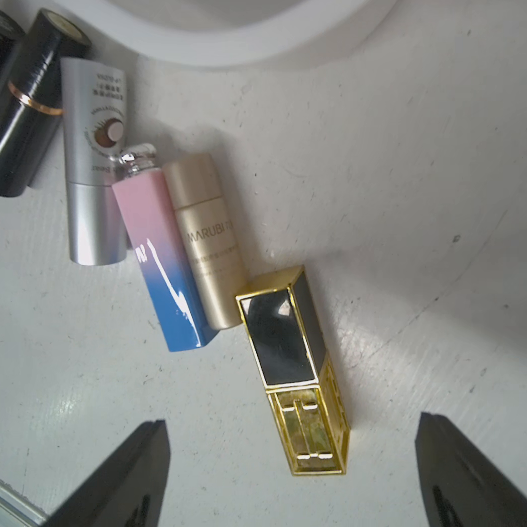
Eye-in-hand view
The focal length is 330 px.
(1) Between the gold round tube at column 212, row 242 and the gold-and-black square lipstick at column 291, row 351, which lies closer to the gripper fingers?
Solution: The gold-and-black square lipstick
